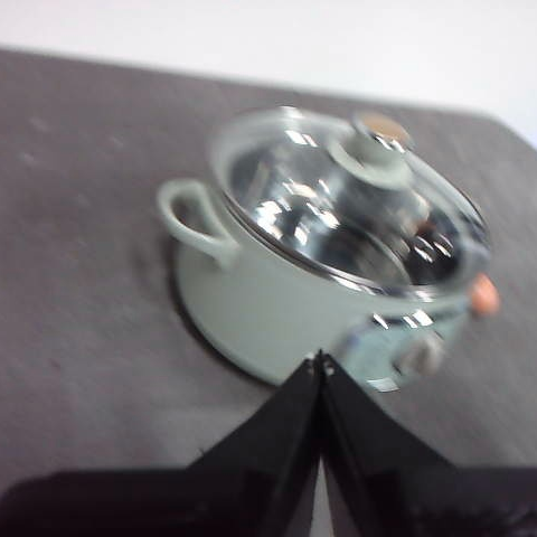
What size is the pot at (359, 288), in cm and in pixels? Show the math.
Actual size ≈ 24.5 cm
Edge pixels: (216, 136), (430, 372)
Size in pixels = √((430 − 216)² + (372 − 136)²) = 319 px
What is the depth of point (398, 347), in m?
0.360
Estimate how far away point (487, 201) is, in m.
0.810
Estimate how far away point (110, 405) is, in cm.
36.0
